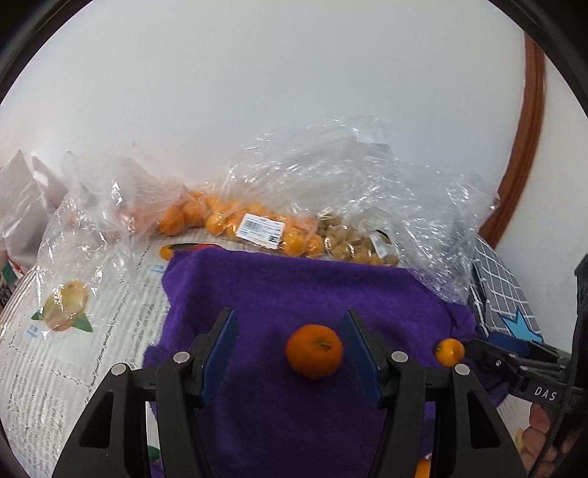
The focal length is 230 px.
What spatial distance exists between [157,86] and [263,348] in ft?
1.285

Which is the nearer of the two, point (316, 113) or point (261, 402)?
point (261, 402)

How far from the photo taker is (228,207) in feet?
0.996

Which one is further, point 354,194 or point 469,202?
point 354,194

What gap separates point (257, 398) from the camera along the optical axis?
0.136 m

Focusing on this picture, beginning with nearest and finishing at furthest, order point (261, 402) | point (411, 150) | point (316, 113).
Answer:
point (261, 402)
point (316, 113)
point (411, 150)

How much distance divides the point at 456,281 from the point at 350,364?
0.210 metres

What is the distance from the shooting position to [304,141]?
31.7 cm

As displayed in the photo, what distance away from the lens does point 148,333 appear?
15.5 cm

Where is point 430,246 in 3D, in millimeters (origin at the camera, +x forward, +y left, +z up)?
(293, -209, 13)

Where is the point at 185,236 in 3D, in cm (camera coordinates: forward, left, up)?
(28.5, 14.4, 2.5)

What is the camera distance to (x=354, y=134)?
0.233m

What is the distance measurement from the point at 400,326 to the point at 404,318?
0.83 inches

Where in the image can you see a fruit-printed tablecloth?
(73,352)

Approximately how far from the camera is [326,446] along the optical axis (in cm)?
11.2

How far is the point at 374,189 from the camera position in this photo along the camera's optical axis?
31.9cm

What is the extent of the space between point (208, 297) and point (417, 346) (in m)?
0.217

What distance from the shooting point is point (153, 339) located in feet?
0.503

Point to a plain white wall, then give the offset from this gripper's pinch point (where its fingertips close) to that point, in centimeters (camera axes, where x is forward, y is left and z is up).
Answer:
(279, 110), offset (16.4, 1.8, 25.7)
